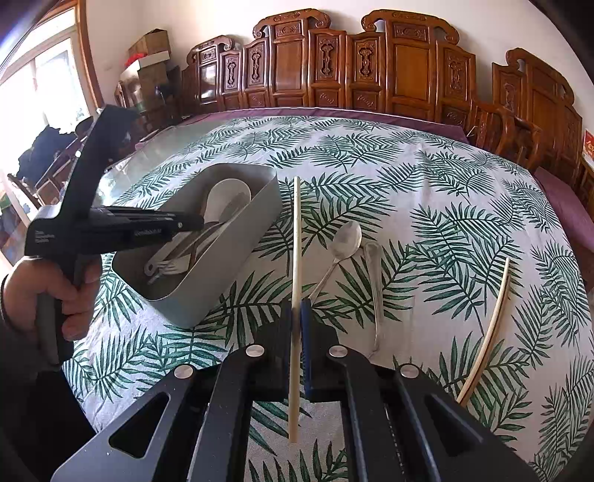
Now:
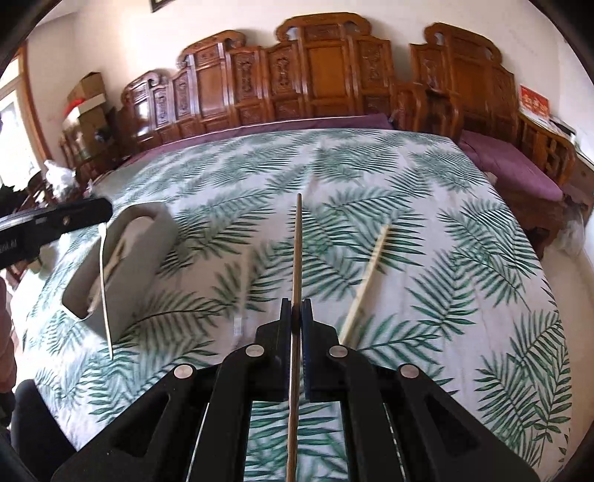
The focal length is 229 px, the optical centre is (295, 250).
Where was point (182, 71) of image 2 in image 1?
[258, 40]
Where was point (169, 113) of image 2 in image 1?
[238, 80]
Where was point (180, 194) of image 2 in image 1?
[274, 163]
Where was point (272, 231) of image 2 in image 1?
[397, 231]
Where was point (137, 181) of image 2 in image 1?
[209, 140]
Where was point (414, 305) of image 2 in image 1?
[516, 333]
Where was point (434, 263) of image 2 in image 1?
[529, 297]
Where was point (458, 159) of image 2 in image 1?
[538, 196]
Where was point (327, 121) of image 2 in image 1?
[408, 122]
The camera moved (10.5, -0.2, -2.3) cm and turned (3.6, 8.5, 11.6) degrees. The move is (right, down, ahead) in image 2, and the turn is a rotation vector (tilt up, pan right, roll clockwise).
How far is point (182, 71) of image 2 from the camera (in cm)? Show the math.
Same point in image 1: (258, 40)
Lens distortion: too large to triangulate
Depth ≈ 102.8 cm
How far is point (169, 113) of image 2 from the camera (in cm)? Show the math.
Same point in image 1: (238, 80)
Lens distortion: too large to triangulate
Depth ≈ 122.5 cm
